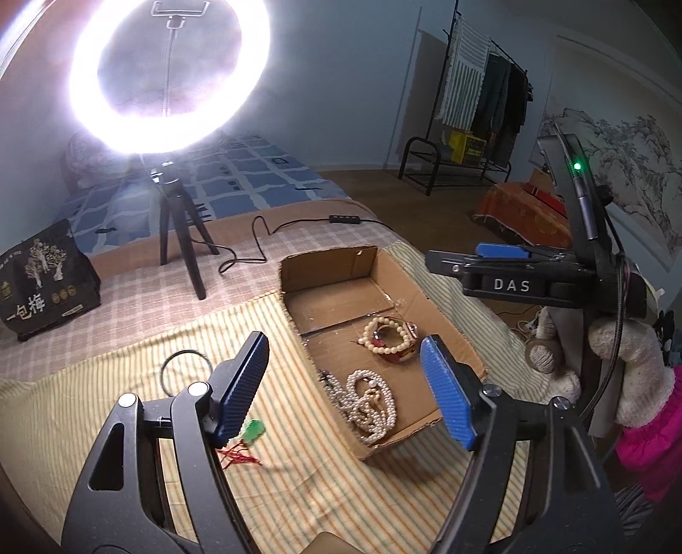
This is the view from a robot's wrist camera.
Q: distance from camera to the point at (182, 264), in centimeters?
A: I'd estimate 39.9 cm.
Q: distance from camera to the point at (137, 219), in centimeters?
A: I'd estimate 50.1 cm.
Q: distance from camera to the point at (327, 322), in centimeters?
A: I'd estimate 34.5 cm.
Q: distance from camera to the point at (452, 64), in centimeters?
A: I'd estimate 130.2 cm.
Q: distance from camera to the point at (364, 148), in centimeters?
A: I'd estimate 192.4 cm.
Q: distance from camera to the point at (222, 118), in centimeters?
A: I'd estimate 27.6 cm.
